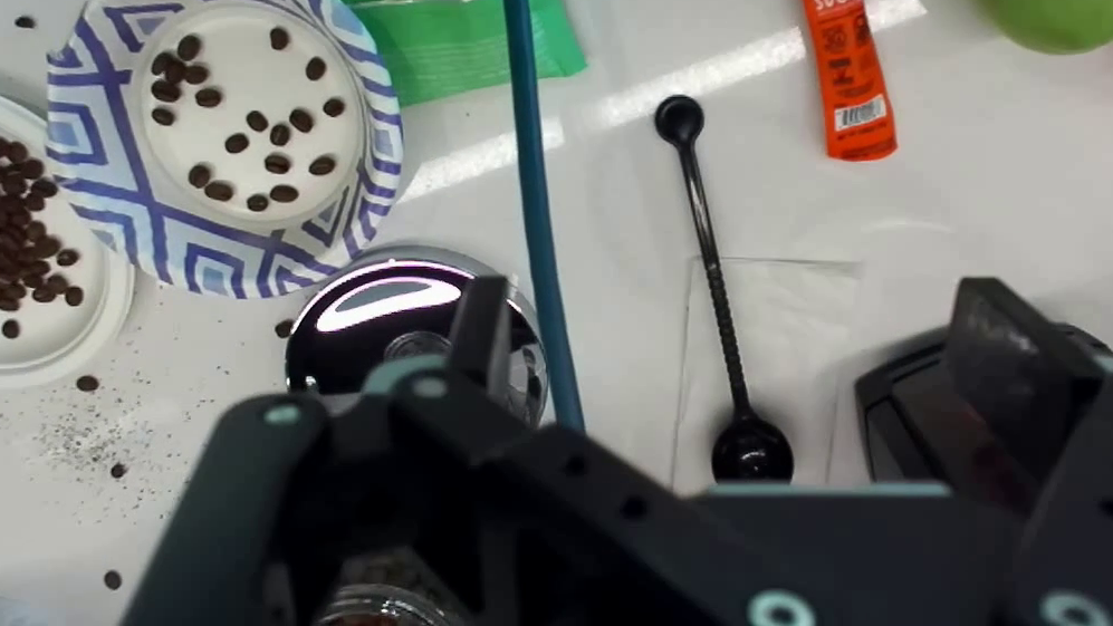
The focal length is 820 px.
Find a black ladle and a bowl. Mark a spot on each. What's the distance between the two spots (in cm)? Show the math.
Black ladle: pixel (722, 304), depth ≈ 39.2 cm
Bowl: pixel (93, 135), depth ≈ 34.6 cm
Gap across the image ≈ 28.5 cm
Depth gap = 39.2 - 34.6 = 4.6 cm
Straight-line distance = √(gap across the image² + depth gap²) = √(28.5² + 4.6²) = 28.9 cm
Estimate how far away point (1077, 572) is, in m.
0.07
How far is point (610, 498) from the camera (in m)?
0.09
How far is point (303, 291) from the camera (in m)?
0.40
